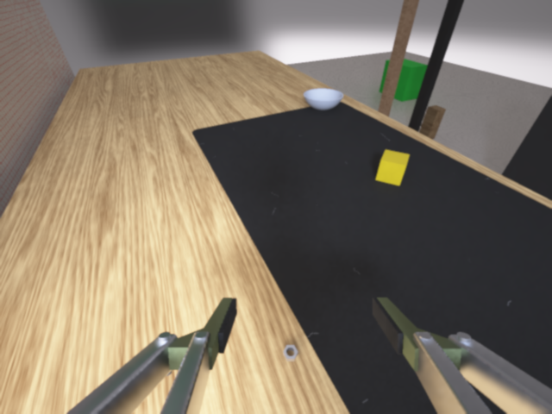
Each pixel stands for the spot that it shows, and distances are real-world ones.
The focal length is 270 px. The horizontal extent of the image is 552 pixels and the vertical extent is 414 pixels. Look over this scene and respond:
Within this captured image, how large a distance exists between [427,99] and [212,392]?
8.585 feet

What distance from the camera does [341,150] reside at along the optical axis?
0.437 m

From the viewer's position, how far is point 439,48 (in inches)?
78.23

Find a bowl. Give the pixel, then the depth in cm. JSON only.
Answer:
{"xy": [323, 97], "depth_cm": 60.1}

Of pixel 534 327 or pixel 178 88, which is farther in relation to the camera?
pixel 178 88

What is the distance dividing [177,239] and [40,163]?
31.1cm

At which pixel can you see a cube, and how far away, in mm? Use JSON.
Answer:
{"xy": [392, 167], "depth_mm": 351}

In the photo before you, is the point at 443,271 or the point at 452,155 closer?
the point at 443,271

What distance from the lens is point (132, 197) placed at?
35.4cm

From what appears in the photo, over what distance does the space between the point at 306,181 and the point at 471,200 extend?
0.678ft

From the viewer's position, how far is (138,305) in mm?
236

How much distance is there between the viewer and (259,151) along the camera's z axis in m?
0.439

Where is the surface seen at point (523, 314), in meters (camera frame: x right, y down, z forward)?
(0.205, 0.089, 0.222)

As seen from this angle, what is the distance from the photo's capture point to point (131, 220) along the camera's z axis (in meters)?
0.321

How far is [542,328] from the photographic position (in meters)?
0.213

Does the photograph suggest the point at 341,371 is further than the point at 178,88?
No

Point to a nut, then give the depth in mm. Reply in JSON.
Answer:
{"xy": [293, 349], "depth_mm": 203}

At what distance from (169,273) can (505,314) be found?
0.298 m

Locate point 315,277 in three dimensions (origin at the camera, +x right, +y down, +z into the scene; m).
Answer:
(0.037, 0.066, 0.253)

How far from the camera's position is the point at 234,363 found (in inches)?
7.85
